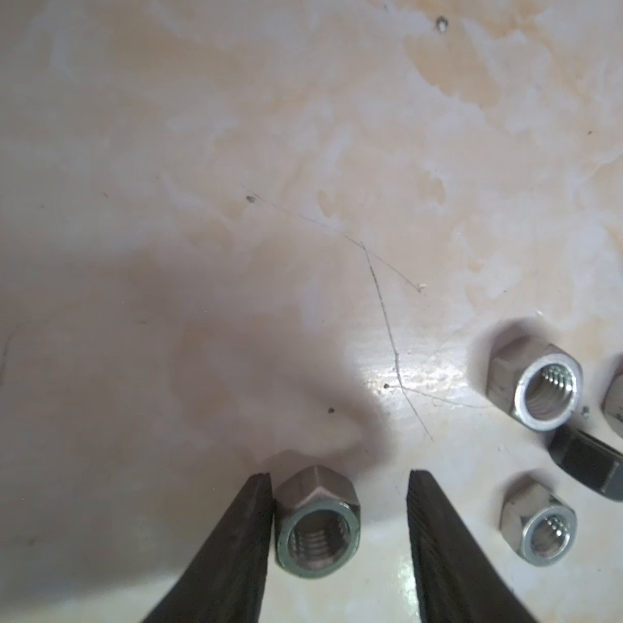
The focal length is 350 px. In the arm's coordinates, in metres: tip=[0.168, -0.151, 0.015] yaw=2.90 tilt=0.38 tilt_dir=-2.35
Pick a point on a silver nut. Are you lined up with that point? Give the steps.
Silver nut: pixel (315, 498)
Spot straight below the gripper: (332, 498)
Error right in the image: about -0.004 m
Error up in the image: about 0.001 m
Image right, in the arm's axes = (cos(yaw), sin(yaw)) = (cos(2.90), sin(2.90)) = (-0.971, 0.239)
Image up, in the arm's axes = (-sin(yaw), cos(yaw)) = (-0.239, -0.971)
Move = error right * image right + error up * image up = -0.004 * (-0.971, 0.239) + 0.001 * (-0.239, -0.971) = (0.004, -0.002) m
Target = tip + move = (0.168, -0.151) + (0.004, -0.002) = (0.172, -0.153) m
Distance to move = sqrt(0.004^2 + (-0.002)^2) = 0.004 m
Lined up (within 0.02 m)? 0.004 < 0.02, so yes
